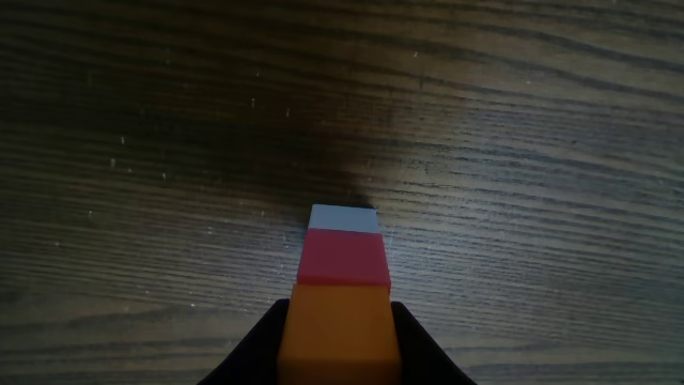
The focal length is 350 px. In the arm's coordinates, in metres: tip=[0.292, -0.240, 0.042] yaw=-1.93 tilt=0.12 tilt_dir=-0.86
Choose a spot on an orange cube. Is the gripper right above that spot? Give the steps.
Orange cube: pixel (341, 342)
Going straight down, the gripper lands at: (336, 233)
Error right in the picture ≈ 0.001 m
Error up in the picture ≈ 0.013 m (as if seen from straight overhead; perspective puts the point's pixel below the landing spot)
Picture right, in the arm's axes = (cos(yaw), sin(yaw)) = (cos(-1.93), sin(-1.93)) = (-0.352, -0.936)
Picture up, in the arm's axes = (-sin(yaw), cos(yaw)) = (0.936, -0.352)
Move = error right × picture right + error up × picture up = 0.001 × (-0.352, -0.936) + 0.013 × (0.936, -0.352) = (0.012, -0.006) m
New position = tip + move = (0.292, -0.240) + (0.012, -0.006) = (0.304, -0.246) m
Distance to move = √(0.012² + (-0.006)²) = 0.013 m
Lined up (within 0.02 m)? 0.013 < 0.02, so yes
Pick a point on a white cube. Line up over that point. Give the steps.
White cube: pixel (344, 218)
Going straight down, the gripper lands at: (336, 233)
Error right in the picture ≈ 0.004 m
Error up in the picture ≈ 0.012 m
Picture right, in the arm's axes = (cos(yaw), sin(yaw)) = (cos(-1.93), sin(-1.93)) = (-0.352, -0.936)
Picture up, in the arm's axes = (-sin(yaw), cos(yaw)) = (0.936, -0.352)
Move = error right × picture right + error up × picture up = 0.004 × (-0.352, -0.936) + 0.012 × (0.936, -0.352) = (0.010, -0.008) m
New position = tip + move = (0.292, -0.240) + (0.010, -0.008) = (0.302, -0.248) m
Distance to move = √(0.010² + (-0.008)²) = 0.013 m
Lined up before moving (within 0.02 m)? 0.013 < 0.02, so yes
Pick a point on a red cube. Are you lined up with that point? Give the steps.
Red cube: pixel (342, 258)
Going straight down, the gripper lands at: (336, 233)
Error right in the picture ≈ 0.003 m
Error up in the picture ≈ 0.016 m (as if seen from straight overhead; perspective puts the point's pixel below the landing spot)
Picture right, in the arm's axes = (cos(yaw), sin(yaw)) = (cos(-1.93), sin(-1.93)) = (-0.352, -0.936)
Picture up, in the arm's axes = (-sin(yaw), cos(yaw)) = (0.936, -0.352)
Move = error right × picture right + error up × picture up = 0.003 × (-0.352, -0.936) + 0.016 × (0.936, -0.352) = (0.014, -0.008) m
New position = tip + move = (0.292, -0.240) + (0.014, -0.008) = (0.306, -0.248) m
Distance to move = √(0.014² + (-0.008)²) = 0.016 m
Lined up (within 0.02 m)? 0.016 < 0.02, so yes
